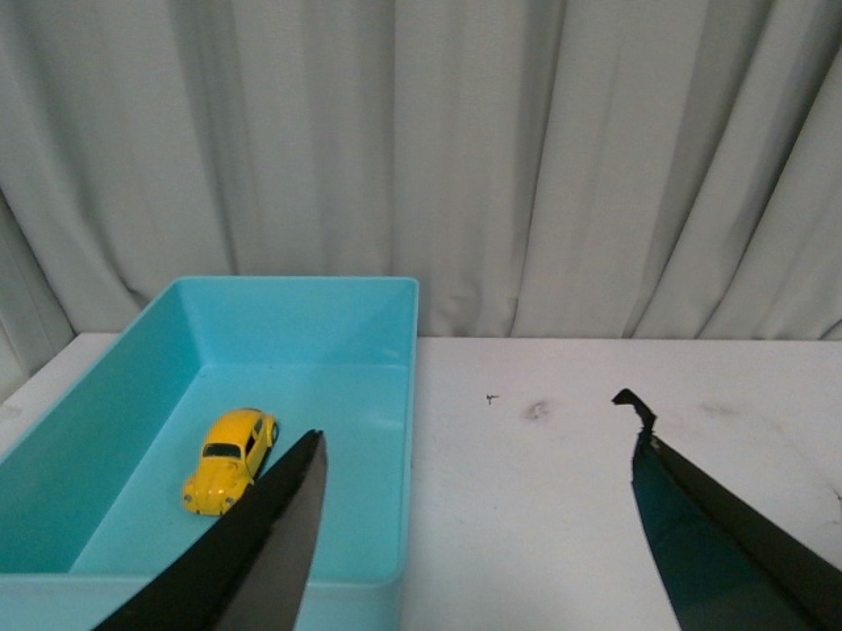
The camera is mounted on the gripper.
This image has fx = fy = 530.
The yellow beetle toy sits 330 millimeters from the gripper's fingertips.
